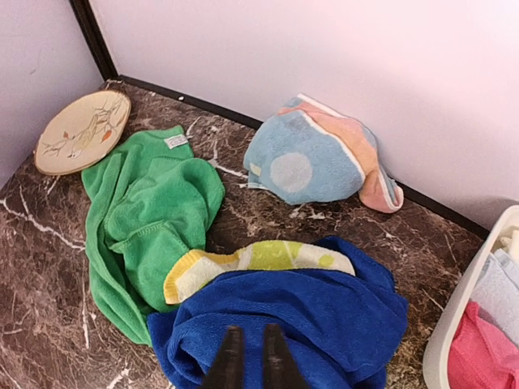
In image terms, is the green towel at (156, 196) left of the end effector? yes
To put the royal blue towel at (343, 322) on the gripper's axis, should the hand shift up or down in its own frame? down
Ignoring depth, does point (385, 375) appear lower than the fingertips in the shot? yes
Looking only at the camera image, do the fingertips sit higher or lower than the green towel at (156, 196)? lower
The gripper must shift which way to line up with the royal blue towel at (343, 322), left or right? right
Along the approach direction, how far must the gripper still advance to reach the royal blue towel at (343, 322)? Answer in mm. 87
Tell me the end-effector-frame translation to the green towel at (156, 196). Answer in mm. 116 left / 52 down / 224 forward
